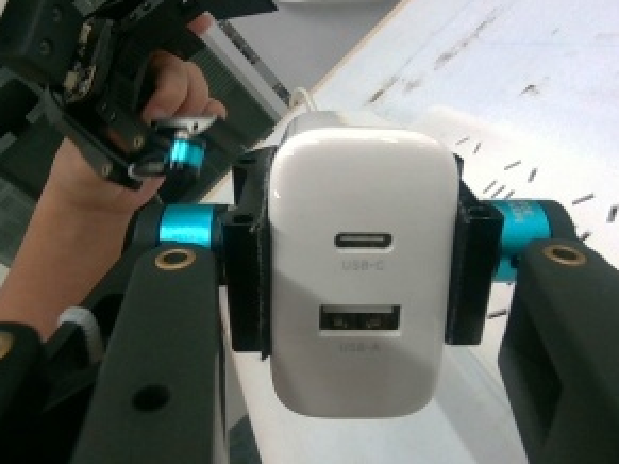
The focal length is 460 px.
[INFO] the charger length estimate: 58 millimetres
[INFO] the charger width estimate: 33 millimetres
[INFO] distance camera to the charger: 83 millimetres
